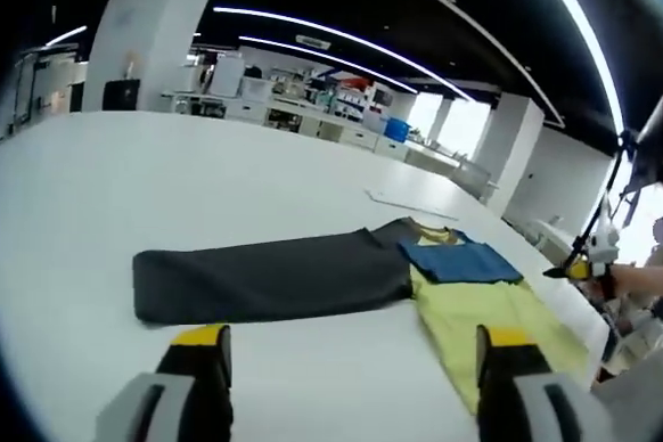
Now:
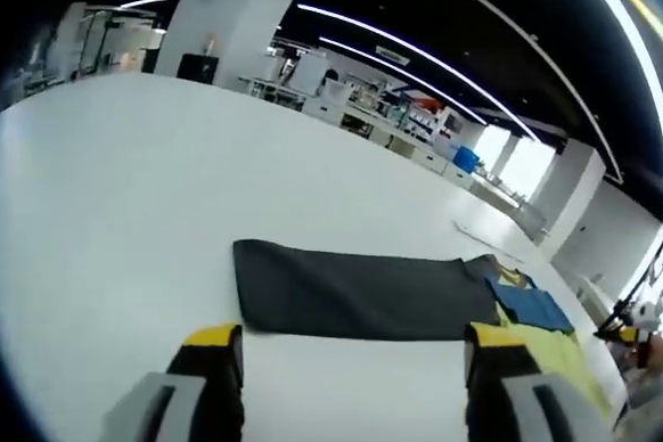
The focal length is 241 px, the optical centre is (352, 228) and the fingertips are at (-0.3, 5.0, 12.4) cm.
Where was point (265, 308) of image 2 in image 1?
[157, 308]
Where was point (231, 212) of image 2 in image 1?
[139, 226]
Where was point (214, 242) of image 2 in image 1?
[118, 258]
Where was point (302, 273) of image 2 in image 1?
[192, 273]
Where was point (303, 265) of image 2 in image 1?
[193, 265]
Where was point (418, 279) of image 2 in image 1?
[313, 256]
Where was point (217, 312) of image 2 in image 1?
[122, 318]
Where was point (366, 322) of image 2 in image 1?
[252, 306]
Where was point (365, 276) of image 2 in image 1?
[252, 263]
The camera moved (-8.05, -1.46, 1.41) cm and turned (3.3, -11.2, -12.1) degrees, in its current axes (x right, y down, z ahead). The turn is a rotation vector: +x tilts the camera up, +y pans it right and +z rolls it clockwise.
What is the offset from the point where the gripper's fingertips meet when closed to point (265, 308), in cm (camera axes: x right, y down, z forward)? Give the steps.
Same point in image 1: (157, 308)
Lens distortion: too large to triangulate
Depth ~ 16.6 cm
Right of the camera ~ -6.6 cm
Down from the camera ~ 6.0 cm
From the fingertips = (right, down, depth) - fingertips = (-6.6, 6.0, 16.6) - (-0.3, 5.0, 12.4) = (-6.3, 1.0, 4.2) cm
Would the fingertips close on that exact spot? no
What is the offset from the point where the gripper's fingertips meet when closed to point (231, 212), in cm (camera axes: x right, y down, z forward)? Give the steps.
Same point in image 1: (139, 226)
Lens distortion: too large to triangulate
Depth ~ 25.0 cm
Right of the camera ~ -13.8 cm
Down from the camera ~ -1.8 cm
From the fingertips = (right, down, depth) - fingertips = (-13.8, -1.8, 25.0) - (-0.3, 5.0, 12.4) = (-13.5, -6.8, 12.6) cm
Would the fingertips close on that exact spot? no
